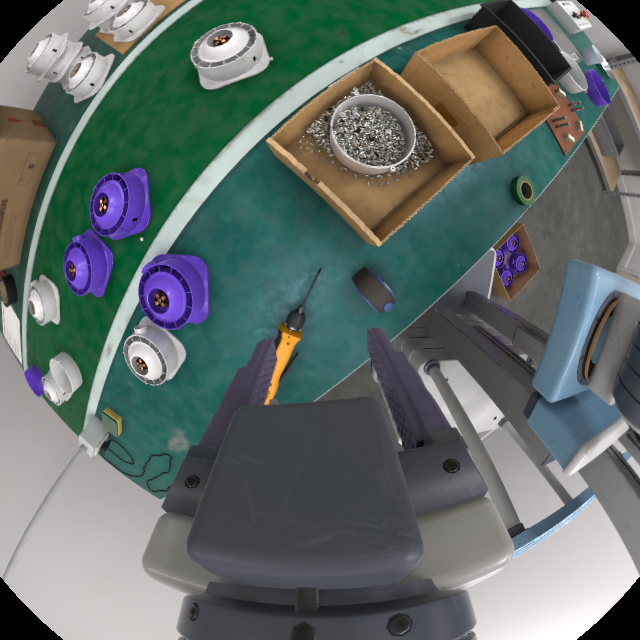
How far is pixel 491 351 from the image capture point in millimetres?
457

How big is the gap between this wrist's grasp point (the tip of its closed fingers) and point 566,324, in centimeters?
27.5

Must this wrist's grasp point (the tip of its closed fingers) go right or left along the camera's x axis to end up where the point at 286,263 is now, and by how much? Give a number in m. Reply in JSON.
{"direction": "left", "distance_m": 0.056}

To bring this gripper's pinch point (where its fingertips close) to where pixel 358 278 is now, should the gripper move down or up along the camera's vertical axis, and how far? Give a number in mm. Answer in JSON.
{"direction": "up", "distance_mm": 81}

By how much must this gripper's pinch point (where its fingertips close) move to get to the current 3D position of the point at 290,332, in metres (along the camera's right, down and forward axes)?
(-0.050, 0.004, 0.240)

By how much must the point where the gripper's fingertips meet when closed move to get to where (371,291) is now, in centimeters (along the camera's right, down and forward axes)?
(7.4, -5.8, 18.6)

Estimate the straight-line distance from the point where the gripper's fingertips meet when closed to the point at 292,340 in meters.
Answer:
0.244

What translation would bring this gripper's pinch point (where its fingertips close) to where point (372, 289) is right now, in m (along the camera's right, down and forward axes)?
(0.076, -0.061, 0.185)

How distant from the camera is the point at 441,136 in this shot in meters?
0.271

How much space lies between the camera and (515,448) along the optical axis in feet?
4.121

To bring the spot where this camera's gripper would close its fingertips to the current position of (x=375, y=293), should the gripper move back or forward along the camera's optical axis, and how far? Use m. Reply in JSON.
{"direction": "forward", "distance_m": 0.185}

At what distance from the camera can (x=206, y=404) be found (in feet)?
1.684

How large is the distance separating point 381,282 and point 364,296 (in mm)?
33

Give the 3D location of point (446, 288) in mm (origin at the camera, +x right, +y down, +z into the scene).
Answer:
(235, -59, 417)

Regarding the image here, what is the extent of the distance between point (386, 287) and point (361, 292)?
0.038 meters

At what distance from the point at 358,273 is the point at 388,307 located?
0.246ft

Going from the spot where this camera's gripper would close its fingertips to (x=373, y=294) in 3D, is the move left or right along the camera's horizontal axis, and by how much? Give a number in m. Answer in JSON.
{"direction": "right", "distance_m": 0.077}

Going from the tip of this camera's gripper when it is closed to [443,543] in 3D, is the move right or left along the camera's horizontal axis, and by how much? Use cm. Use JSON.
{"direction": "right", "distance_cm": 2.3}

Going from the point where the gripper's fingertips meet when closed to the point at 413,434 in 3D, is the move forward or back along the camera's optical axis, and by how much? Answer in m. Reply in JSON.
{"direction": "back", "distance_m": 0.094}

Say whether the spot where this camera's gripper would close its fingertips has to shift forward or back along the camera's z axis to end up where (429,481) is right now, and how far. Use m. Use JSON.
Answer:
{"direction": "back", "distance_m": 0.122}
